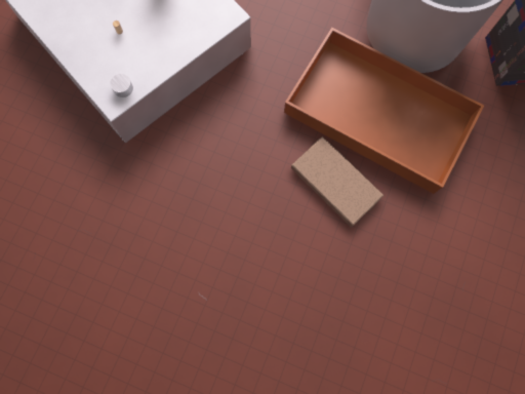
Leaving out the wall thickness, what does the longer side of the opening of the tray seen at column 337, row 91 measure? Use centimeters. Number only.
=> 13
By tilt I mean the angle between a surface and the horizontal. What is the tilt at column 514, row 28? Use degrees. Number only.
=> 90
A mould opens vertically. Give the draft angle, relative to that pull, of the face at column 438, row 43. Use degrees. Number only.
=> 2
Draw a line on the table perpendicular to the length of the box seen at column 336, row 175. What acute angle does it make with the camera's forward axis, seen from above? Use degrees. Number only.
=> 46
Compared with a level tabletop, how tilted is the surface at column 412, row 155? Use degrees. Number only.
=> 0
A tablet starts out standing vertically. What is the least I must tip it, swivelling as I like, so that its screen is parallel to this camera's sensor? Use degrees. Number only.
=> 75
